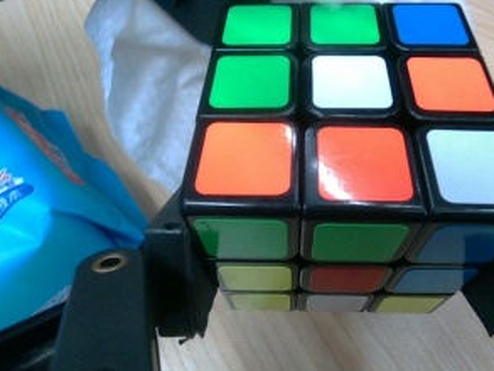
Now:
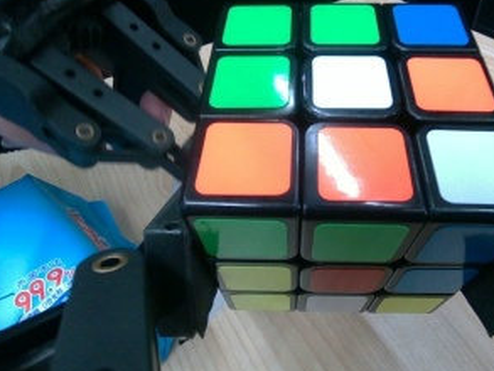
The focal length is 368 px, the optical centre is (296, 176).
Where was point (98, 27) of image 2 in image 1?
out of view
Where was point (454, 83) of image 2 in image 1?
moved
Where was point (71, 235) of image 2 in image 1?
[6, 133]
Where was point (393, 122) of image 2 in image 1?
on the gripper
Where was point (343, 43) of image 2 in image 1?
moved
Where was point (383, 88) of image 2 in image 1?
moved
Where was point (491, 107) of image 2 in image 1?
on the gripper
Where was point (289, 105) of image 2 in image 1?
moved
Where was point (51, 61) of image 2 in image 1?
out of view
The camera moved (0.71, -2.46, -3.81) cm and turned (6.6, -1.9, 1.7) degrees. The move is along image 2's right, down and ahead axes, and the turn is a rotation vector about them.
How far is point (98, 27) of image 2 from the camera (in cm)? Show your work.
In image 1: out of view, so can't triangulate
Estimated depth ≈ 13.4 cm
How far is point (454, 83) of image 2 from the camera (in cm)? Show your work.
In image 1: it moved, so can't triangulate
Estimated depth ≈ 6.2 cm
